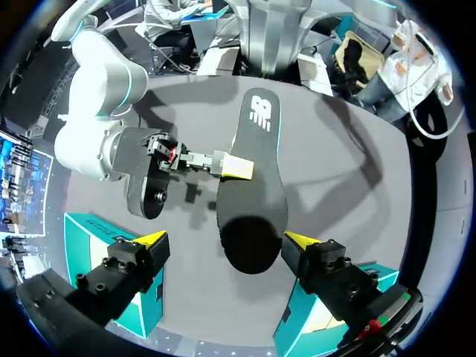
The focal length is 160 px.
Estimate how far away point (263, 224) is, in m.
0.180
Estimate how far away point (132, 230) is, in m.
0.411
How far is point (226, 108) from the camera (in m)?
0.470
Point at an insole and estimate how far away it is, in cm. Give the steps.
Position in the image: (251, 207)
Opposite edges: (220, 182), (279, 179)
Span in the image = √((279 - 220)² + (182 - 179)²) = 59 px
Real span ≈ 7.3 cm
Depth = focal length × real span / span in the image = 160 × 7.3 / 59 = 19.8 cm
